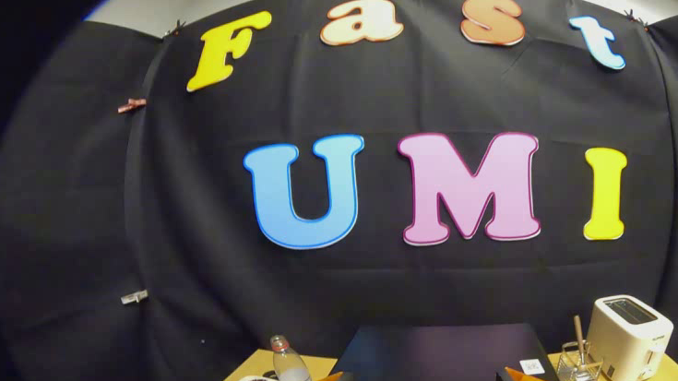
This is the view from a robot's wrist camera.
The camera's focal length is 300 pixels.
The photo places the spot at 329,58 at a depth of 83.0 cm.
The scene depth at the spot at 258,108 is 86.6 cm.
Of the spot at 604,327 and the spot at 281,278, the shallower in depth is the spot at 604,327.
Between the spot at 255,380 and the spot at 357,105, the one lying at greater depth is the spot at 357,105.
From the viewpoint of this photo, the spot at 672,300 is 45.7 cm away.
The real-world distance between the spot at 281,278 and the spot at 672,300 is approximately 127.9 cm.
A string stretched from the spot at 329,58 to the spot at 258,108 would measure 25.9 cm.
